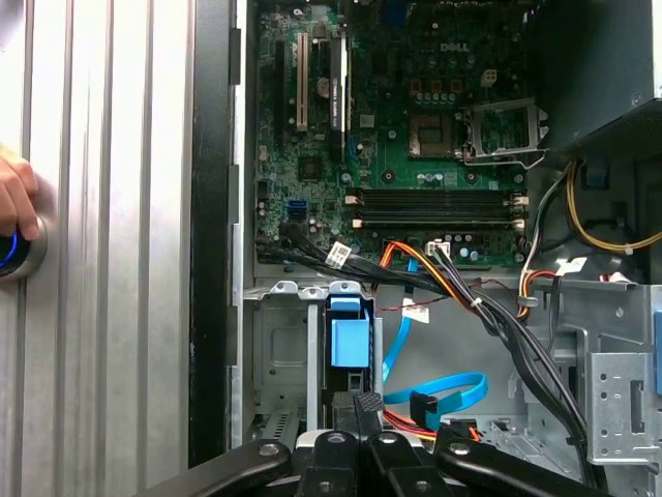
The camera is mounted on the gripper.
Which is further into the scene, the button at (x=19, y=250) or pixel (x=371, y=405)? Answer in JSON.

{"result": "button at (x=19, y=250)"}

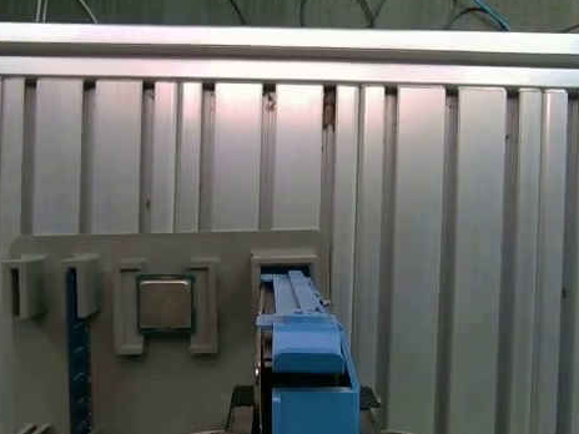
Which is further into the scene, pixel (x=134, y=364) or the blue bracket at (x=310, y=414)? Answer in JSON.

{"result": "pixel (x=134, y=364)"}

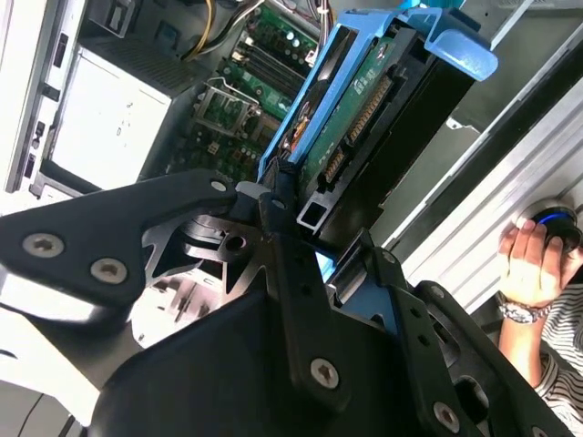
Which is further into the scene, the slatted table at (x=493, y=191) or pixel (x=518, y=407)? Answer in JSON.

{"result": "slatted table at (x=493, y=191)"}

